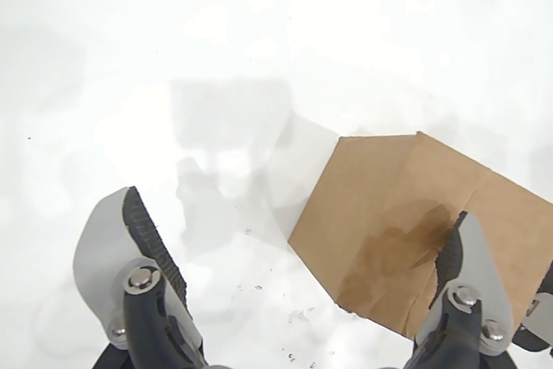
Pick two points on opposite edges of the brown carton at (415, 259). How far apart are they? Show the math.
Actual span ≈ 7.6 cm
Endpoints: (381, 324), (469, 158)
Apparent span = sqrt((469 - 381)^2 + (324 - 158)^2) = 188 px
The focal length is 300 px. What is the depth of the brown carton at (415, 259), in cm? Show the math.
Depth = focal length * actual span / apparent span = 300 * 7.6 / 188 = 12.1 cm
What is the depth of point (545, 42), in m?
0.228
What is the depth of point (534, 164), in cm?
25.2
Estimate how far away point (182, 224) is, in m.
0.173
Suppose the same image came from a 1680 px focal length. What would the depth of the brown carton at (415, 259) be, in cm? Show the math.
Depth = focal length * actual span / apparent span = 1680 * 7.6 / 188 = 67.9 cm
